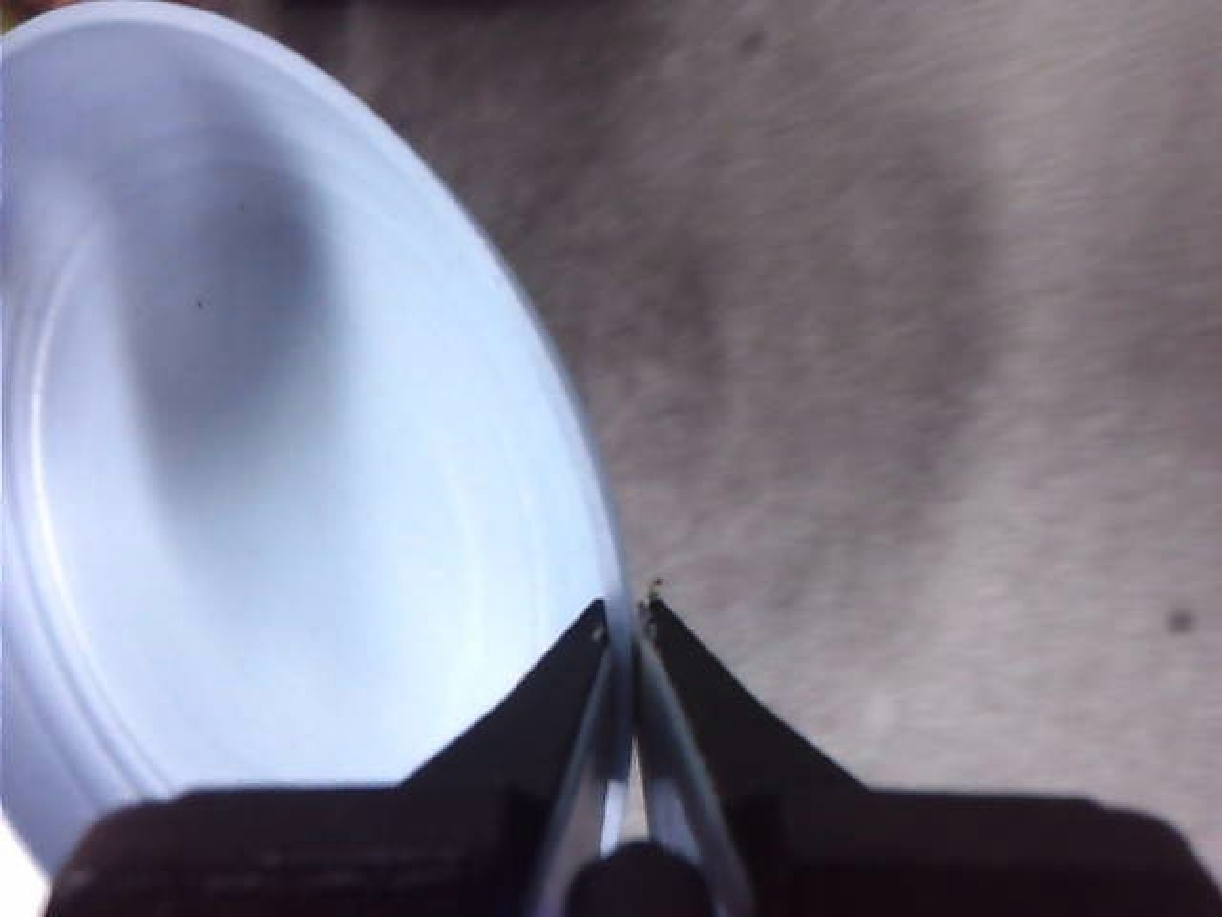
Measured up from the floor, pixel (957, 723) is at 0cm.
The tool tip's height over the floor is 11cm.
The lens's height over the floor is 22cm.
